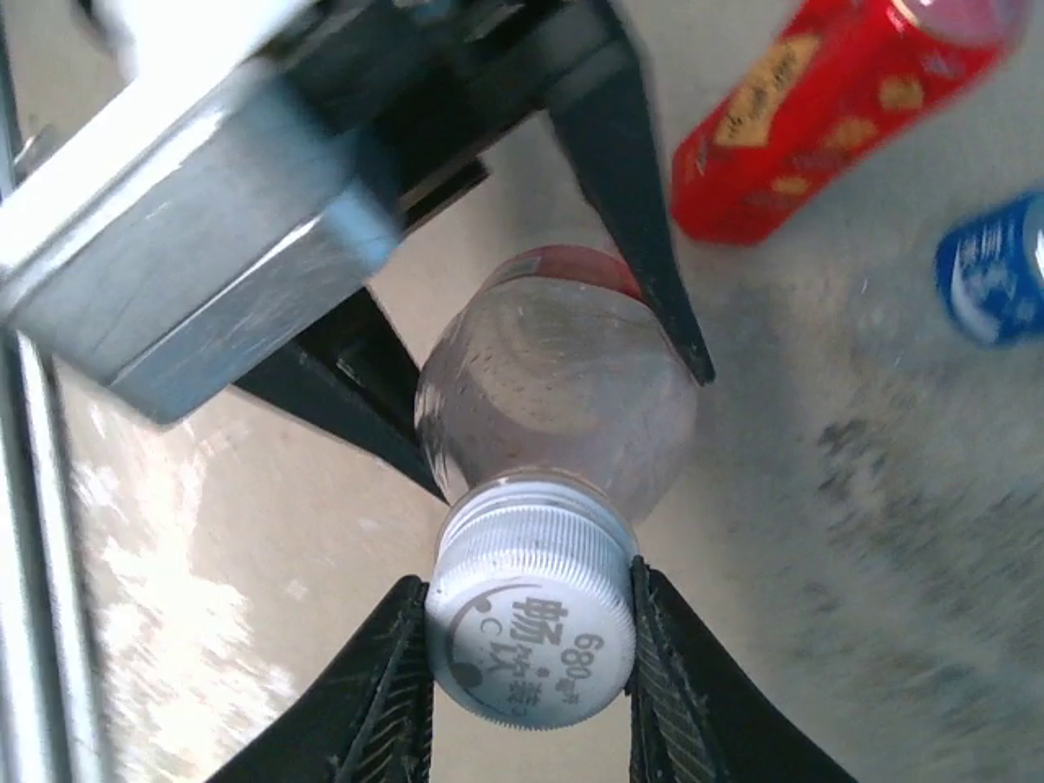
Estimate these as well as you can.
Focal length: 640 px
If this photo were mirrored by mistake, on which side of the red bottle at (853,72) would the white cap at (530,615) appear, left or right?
Right
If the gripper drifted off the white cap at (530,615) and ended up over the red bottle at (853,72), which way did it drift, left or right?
Right
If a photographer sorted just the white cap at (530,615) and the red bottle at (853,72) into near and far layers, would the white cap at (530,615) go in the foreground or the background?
The foreground
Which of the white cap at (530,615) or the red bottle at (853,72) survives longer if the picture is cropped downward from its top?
The white cap
